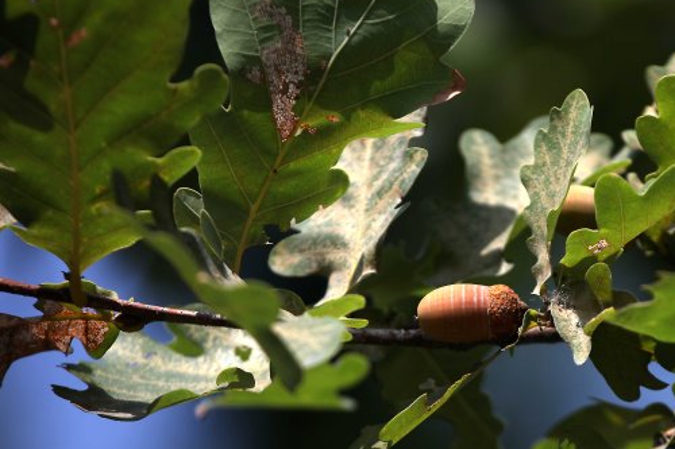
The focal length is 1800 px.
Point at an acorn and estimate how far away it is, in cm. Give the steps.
Location: (471, 313)
Edge pixels: (417, 314), (525, 310)
Size in the image = sqrt((525 - 417)^2 + (314 - 310)^2) = 108 px
Actual size: about 2.7 cm
Distance from the camera = focal length * actual size / size in the image = 1800 * 2.7 / 108 = 45.0 cm
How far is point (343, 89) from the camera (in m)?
0.455
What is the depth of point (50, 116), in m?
0.409
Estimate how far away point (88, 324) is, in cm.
45.1
